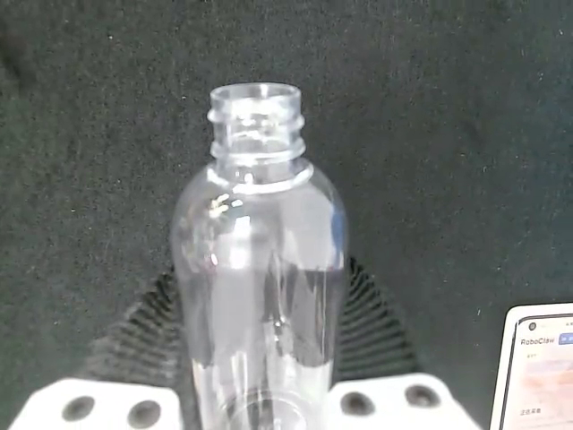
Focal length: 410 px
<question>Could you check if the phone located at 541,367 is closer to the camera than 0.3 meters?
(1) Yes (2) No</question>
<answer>(1) Yes</answer>
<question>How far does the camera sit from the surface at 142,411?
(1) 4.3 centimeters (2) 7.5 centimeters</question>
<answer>(2) 7.5 centimeters</answer>
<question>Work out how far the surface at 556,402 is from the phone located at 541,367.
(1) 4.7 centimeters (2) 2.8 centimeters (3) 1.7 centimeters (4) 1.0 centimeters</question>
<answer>(2) 2.8 centimeters</answer>
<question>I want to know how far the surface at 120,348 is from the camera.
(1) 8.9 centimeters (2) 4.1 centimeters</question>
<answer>(1) 8.9 centimeters</answer>
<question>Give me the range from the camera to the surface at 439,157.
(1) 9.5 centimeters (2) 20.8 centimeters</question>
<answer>(2) 20.8 centimeters</answer>
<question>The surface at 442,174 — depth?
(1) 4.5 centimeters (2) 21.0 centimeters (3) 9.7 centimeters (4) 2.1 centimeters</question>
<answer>(2) 21.0 centimeters</answer>
